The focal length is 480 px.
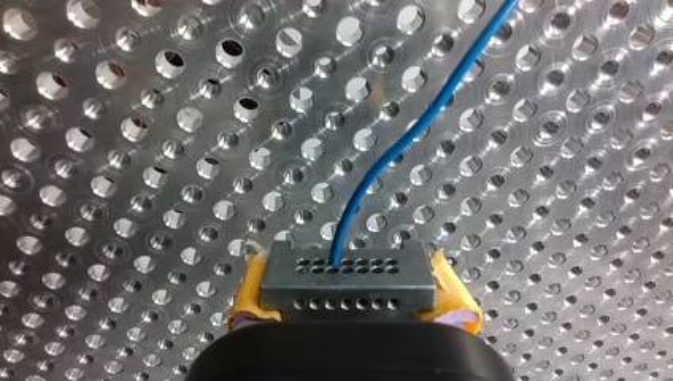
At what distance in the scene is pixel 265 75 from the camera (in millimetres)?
166

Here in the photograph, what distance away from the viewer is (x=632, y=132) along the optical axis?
0.19 m

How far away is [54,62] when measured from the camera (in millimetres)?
157

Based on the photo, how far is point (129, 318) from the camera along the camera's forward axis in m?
0.23

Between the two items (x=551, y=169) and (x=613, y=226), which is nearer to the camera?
(x=551, y=169)

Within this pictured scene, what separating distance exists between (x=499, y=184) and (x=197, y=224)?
5.01 inches

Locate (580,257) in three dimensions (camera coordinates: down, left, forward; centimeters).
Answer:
(2.6, -11.5, 22.9)

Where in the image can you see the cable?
(421, 126)

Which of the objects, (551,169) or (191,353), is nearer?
(551,169)

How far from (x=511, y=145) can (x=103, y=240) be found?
17.1cm

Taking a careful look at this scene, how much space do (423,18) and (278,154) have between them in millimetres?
71

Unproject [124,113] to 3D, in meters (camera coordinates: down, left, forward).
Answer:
(-0.032, 0.075, 0.169)

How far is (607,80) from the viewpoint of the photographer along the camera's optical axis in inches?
7.01

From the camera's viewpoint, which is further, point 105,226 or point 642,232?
point 642,232

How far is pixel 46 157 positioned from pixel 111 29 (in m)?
0.06

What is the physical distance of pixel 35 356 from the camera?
0.769ft

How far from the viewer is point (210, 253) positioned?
0.21m

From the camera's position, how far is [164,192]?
18.8 cm
